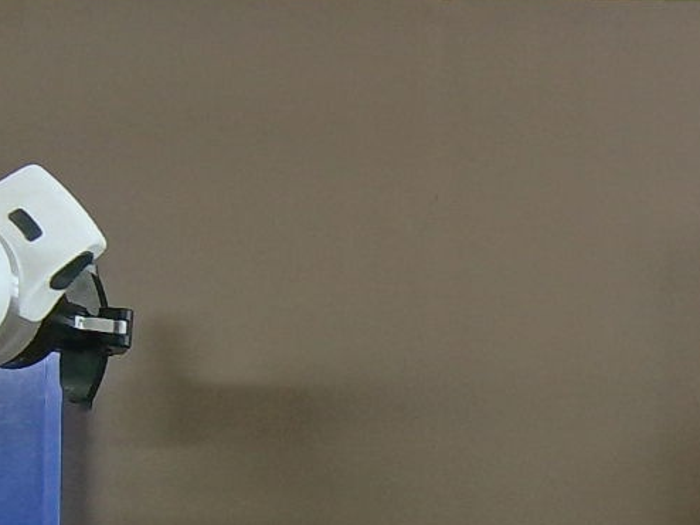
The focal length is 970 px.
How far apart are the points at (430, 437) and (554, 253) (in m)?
0.202
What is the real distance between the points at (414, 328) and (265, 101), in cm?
25.1
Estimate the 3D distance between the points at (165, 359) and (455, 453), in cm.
27.2
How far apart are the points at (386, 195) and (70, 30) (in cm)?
33.0
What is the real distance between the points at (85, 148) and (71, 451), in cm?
27.9
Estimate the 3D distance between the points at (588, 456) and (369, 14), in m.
0.450
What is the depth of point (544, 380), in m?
0.859
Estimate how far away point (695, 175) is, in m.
0.884
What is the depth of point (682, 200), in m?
0.881
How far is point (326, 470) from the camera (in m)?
0.850
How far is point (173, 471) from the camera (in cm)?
85.0
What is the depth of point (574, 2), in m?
0.898
